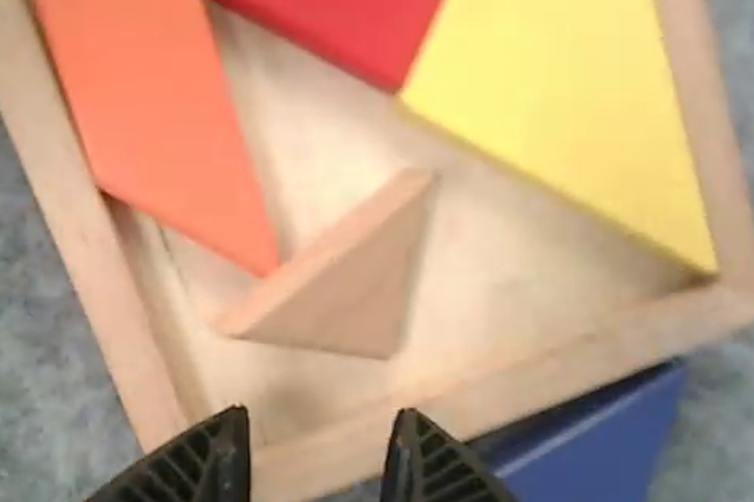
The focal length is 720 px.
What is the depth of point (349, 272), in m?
0.13
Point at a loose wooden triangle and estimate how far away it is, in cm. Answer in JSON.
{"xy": [337, 278], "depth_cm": 12.6}
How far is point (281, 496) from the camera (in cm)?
13.2
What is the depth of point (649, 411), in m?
0.14
